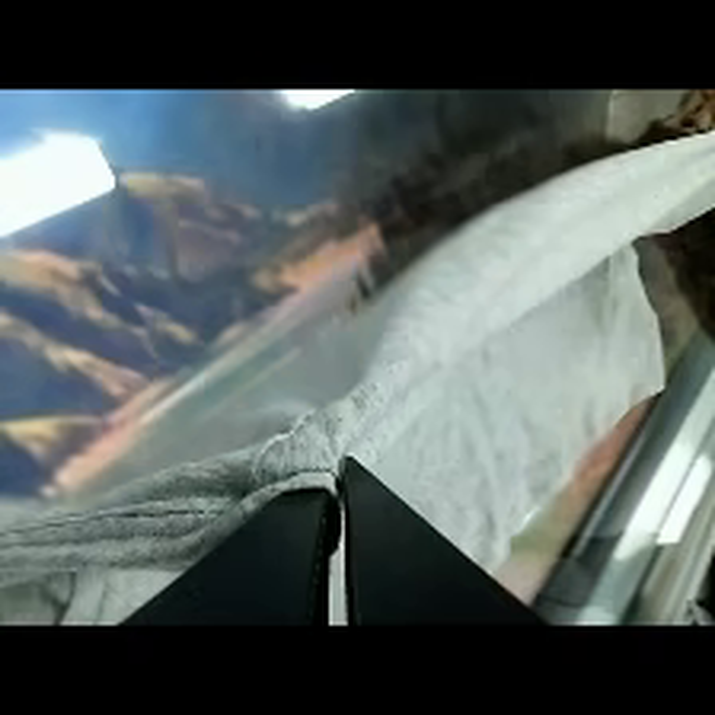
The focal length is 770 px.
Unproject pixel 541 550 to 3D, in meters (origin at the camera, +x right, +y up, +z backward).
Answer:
(0.169, -0.147, -0.621)

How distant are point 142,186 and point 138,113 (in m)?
0.05

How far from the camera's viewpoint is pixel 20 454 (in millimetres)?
392

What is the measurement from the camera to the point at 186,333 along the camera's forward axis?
18.20 inches

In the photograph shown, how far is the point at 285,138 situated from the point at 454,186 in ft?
0.56

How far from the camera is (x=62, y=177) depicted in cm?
42.2

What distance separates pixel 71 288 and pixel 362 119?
0.883ft

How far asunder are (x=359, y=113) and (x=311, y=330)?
0.18 m

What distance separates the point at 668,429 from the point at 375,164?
16.93 inches

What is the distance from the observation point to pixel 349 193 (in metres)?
0.56

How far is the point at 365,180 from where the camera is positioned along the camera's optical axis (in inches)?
22.48

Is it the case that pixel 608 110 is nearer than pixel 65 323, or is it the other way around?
pixel 65 323

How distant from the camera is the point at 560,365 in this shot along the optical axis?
2.188 ft

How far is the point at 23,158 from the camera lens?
0.41 m

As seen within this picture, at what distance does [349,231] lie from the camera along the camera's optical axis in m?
0.56

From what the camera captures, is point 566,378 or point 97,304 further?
point 566,378

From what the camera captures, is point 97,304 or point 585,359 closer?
point 97,304

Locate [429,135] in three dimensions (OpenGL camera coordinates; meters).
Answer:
(0.078, 0.191, -0.624)

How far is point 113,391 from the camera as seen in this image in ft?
1.40

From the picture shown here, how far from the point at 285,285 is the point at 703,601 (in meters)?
0.52

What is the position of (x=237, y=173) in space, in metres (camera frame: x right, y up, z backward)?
(-0.062, 0.127, -0.498)
